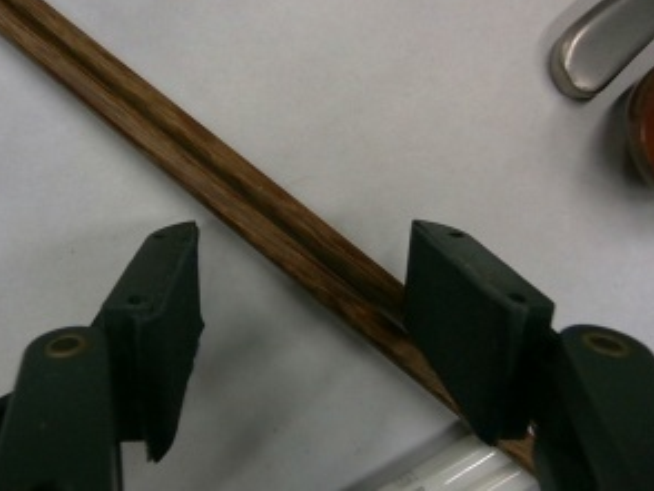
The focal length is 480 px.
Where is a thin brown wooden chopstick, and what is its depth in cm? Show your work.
Pixel: (348, 283)
Opposite edges: (184, 186), (221, 142)
Size in the image = √((221 - 184)² + (186 - 142)²) = 57 px
True size ≈ 1.3 cm
Depth = focal length × true size / size in the image = 480 × 1.3 / 57 = 10.9 cm
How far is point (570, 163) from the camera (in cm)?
12.9
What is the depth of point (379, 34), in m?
0.122
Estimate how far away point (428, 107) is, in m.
0.123
